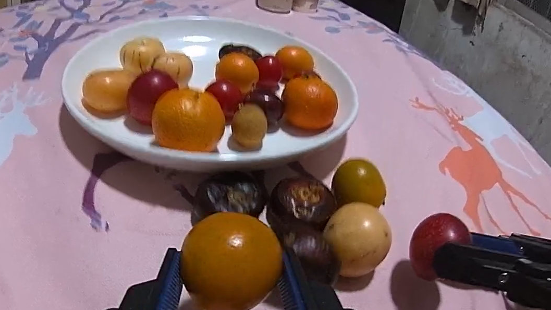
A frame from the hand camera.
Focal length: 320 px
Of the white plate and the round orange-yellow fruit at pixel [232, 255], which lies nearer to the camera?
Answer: round orange-yellow fruit
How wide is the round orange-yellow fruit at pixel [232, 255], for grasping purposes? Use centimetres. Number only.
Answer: 4
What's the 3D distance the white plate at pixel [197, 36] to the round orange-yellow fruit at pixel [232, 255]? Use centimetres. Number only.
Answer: 31
